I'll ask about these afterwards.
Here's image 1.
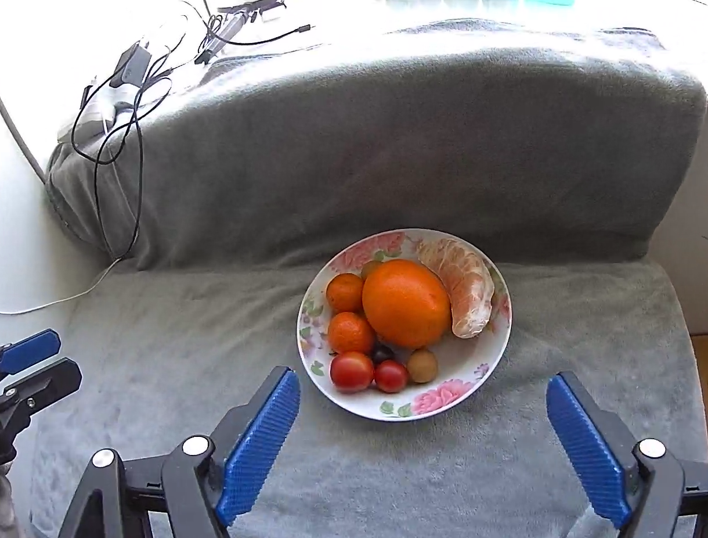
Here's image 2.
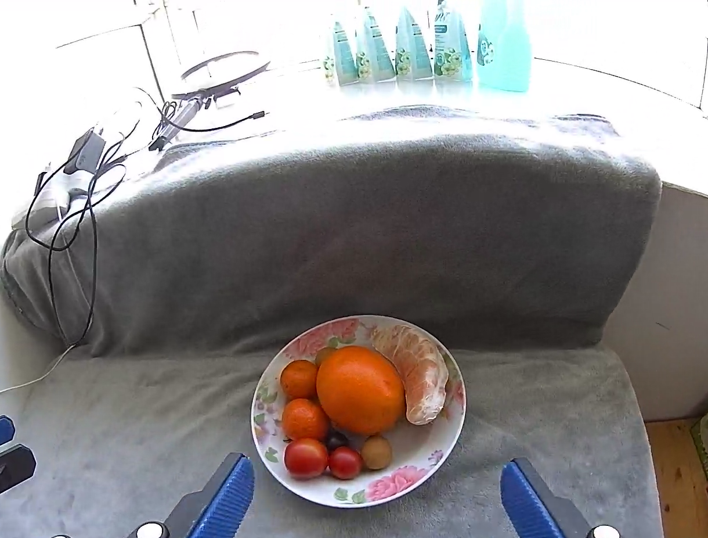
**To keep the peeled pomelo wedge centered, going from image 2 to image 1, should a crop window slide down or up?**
up

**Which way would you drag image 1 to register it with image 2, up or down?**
down

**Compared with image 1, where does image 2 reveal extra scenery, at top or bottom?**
top

